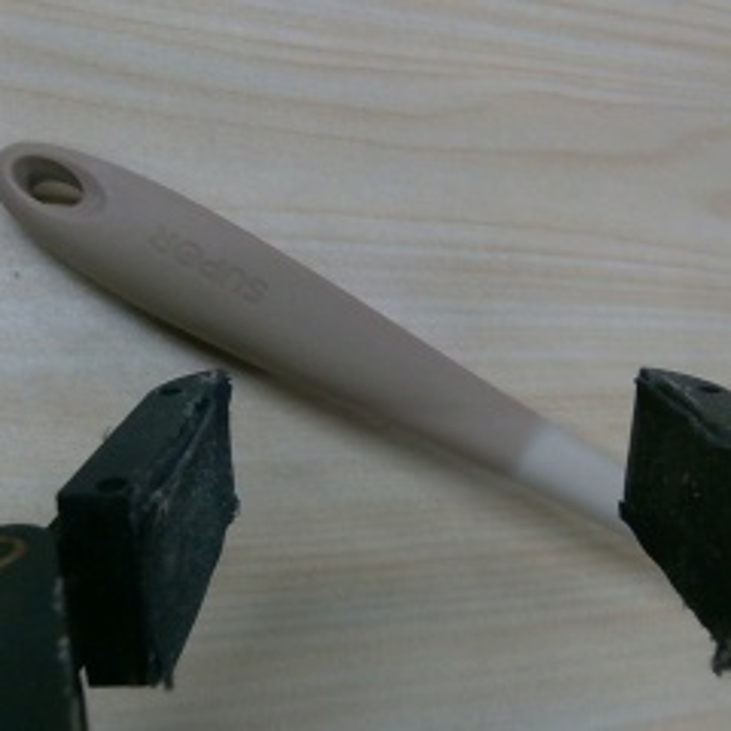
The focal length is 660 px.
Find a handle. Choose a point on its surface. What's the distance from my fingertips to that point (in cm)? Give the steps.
Where the fingertips would meet: at (434, 410), depth ≈ 11.4 cm
Handle: at (266, 306), depth ≈ 13.3 cm
Ahead = object depth − fingertip depth = 13.3 − 11.4 = 1.9 cm
Right of the fingertips ≈ -3.2 cm
Down from the fingertips ≈ -2.0 cm
Straight-line distance = √(ahead² + right² + down²) = √(1.9² + (-3.2)² + (-2.0)²) = 4.2 cm
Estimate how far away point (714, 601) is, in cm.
8.0
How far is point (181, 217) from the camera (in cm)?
13.2
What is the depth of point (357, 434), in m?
0.152
